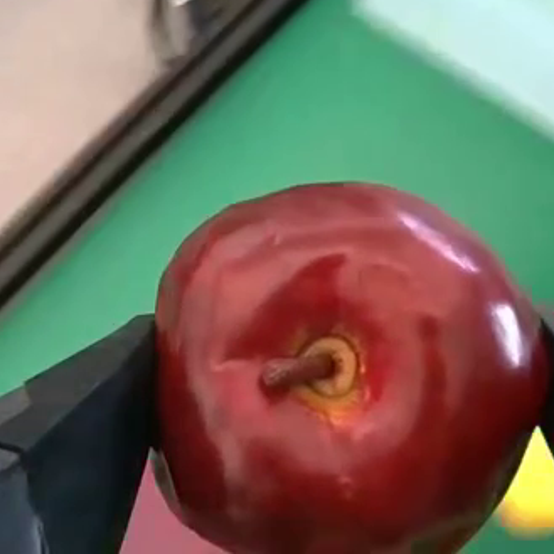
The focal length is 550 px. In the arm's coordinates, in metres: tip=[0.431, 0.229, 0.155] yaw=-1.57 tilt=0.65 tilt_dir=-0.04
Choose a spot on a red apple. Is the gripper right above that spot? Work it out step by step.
Red apple: at (351, 367)
Going straight down, the gripper lands at: (344, 351)
Error right in the image ≈ -0.002 m
Error up in the image ≈ -0.006 m
Image right, in the arm's axes = (cos(yaw), sin(yaw)) = (cos(-1.57), sin(-1.57)) = (0.001, -1.000)
Image up, in the arm's axes = (-sin(yaw), cos(yaw)) = (1.000, 0.001)
Move = error right · image right + error up · image up = -0.002 · (0.001, -1.000) + (-0.006) · (1.000, 0.001) = (-0.006, 0.002) m
Goal = tip + move = (0.431, 0.229) + (-0.006, 0.002) = (0.425, 0.231) m
Distance to move = √((-0.006)² + 0.002²) = 0.006 m
Lined up (within 0.02 m)? 0.006 < 0.02, so yes
